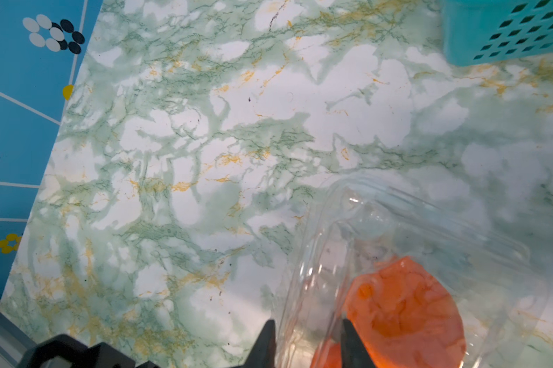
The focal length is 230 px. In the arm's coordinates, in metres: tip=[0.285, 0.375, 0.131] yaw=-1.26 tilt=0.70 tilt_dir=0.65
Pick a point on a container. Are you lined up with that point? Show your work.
Container: pixel (371, 225)
Going straight down, the gripper lands at: (339, 287)
Offset right in the image ≈ 0.030 m
Offset up in the image ≈ 0.051 m
Image right, in the arm's axes = (cos(yaw), sin(yaw)) = (cos(-1.26), sin(-1.26)) = (0.306, -0.952)
Image up, in the arm's axes = (-sin(yaw), cos(yaw)) = (0.952, 0.306)
Move = offset right × image right + offset up × image up = 0.030 × (0.306, -0.952) + 0.051 × (0.952, 0.306) = (0.058, -0.013) m
New position = tip + move = (0.285, 0.375) + (0.058, -0.013) = (0.343, 0.362) m
Length of the move = √(0.058² + (-0.013)²) = 0.059 m
Lined up (within 0.02 m)? 0.059 ≥ 0.02, so no
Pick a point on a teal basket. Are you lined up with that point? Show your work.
Teal basket: pixel (495, 27)
Going straight down, the gripper lands at: (339, 287)
Offset right in the image ≈ 0.111 m
Offset up in the image ≈ 0.161 m
Image right, in the arm's axes = (cos(yaw), sin(yaw)) = (cos(-1.26), sin(-1.26)) = (0.306, -0.952)
Image up, in the arm's axes = (-sin(yaw), cos(yaw)) = (0.952, 0.306)
Move = offset right × image right + offset up × image up = 0.111 × (0.306, -0.952) + 0.161 × (0.952, 0.306) = (0.187, -0.056) m
New position = tip + move = (0.285, 0.375) + (0.187, -0.056) = (0.472, 0.319) m
Length of the move = √(0.187² + (-0.056)²) = 0.195 m
Lined up (within 0.02 m)? 0.195 ≥ 0.02, so no
